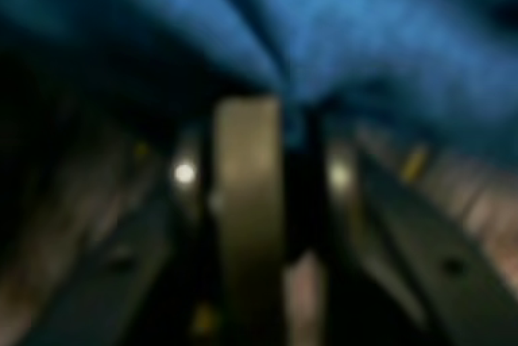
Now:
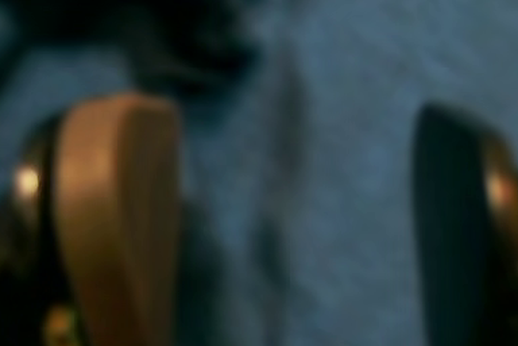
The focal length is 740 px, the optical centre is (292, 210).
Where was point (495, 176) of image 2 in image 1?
on the gripper
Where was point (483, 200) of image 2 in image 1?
on the gripper
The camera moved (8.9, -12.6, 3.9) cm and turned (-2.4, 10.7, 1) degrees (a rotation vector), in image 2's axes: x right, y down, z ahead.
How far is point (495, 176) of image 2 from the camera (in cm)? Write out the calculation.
In image 1: it moves with the camera, so can't triangulate
Depth by eye ≈ 8.7 cm
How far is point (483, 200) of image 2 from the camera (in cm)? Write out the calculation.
In image 1: it moves with the camera, so can't triangulate
Depth by eye ≈ 8.8 cm
